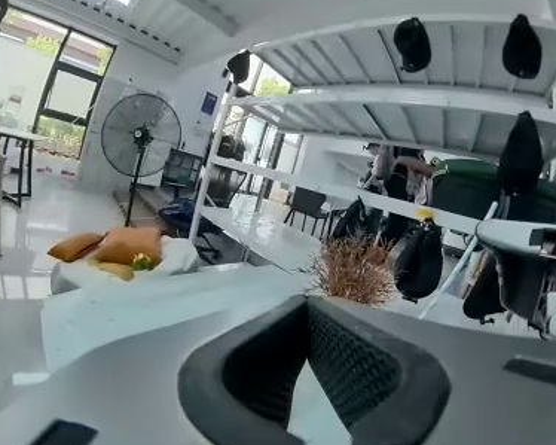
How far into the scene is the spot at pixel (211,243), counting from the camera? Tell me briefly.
The spot at pixel (211,243) sits 2.37 m from the camera.
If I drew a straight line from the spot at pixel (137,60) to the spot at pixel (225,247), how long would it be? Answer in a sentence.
In the real scene, the spot at pixel (137,60) and the spot at pixel (225,247) are separated by 3.88 m, point to point.
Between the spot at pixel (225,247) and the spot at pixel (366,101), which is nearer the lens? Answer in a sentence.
The spot at pixel (366,101) and the spot at pixel (225,247) differ in depth, and the closer of them is the spot at pixel (366,101).
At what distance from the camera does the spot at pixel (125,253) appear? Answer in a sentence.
The distance between the lens and the spot at pixel (125,253) is 1.27 m.
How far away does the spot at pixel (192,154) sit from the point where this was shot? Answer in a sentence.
The photo places the spot at pixel (192,154) at a depth of 4.49 m.
